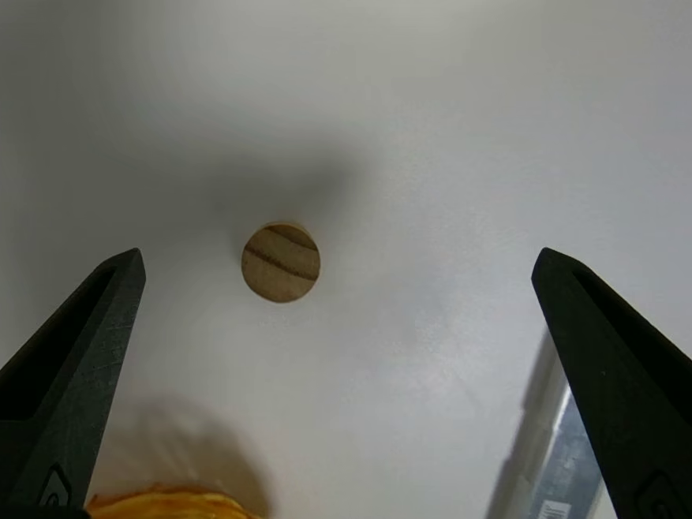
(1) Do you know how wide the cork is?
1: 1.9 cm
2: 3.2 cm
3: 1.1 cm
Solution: 2
